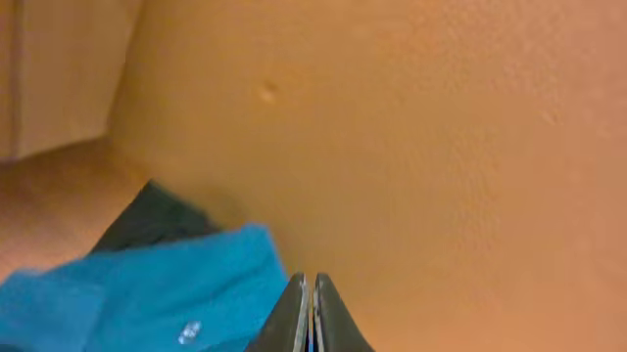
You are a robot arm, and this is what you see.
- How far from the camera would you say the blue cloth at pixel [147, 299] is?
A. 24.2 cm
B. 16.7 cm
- A. 24.2 cm
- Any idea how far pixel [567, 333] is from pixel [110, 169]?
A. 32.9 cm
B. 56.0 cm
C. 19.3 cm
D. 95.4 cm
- B. 56.0 cm
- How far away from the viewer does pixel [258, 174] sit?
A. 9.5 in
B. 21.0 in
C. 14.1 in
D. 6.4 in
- C. 14.1 in
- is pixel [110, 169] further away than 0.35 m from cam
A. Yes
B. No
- A. Yes
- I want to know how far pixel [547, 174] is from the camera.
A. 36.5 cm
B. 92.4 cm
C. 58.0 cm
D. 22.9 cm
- D. 22.9 cm
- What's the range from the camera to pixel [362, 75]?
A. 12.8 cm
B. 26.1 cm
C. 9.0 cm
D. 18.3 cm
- B. 26.1 cm
